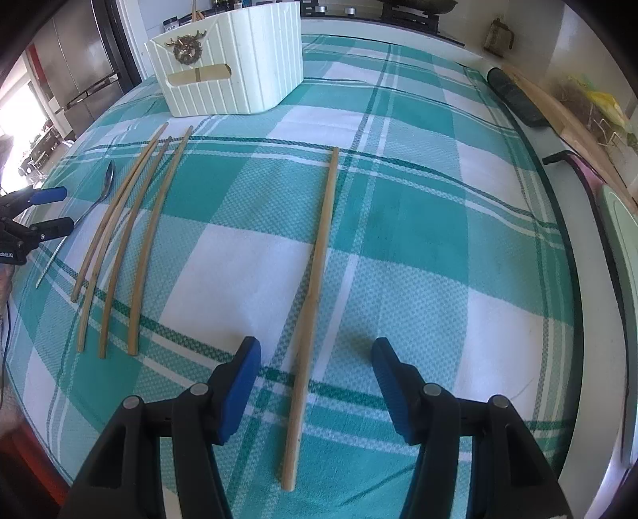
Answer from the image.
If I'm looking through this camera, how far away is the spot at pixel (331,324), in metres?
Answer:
0.128
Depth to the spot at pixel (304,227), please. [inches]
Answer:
6.0
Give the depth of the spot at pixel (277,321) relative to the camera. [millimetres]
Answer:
129
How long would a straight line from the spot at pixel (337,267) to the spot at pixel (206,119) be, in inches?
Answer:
9.1
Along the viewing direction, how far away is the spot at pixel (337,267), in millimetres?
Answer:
141
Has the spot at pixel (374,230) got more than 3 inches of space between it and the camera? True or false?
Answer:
true
